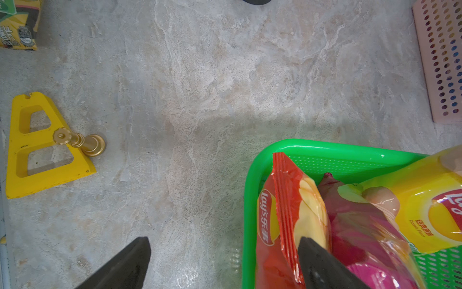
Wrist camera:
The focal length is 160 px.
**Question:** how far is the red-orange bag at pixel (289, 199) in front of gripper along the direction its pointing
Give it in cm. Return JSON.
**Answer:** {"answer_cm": 2.7}

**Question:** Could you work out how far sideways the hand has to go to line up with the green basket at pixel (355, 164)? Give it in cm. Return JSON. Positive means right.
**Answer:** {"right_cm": 18.8}

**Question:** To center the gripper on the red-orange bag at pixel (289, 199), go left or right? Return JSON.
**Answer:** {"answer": "right"}

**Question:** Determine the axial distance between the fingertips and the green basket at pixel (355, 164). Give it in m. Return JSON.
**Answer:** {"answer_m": 0.136}

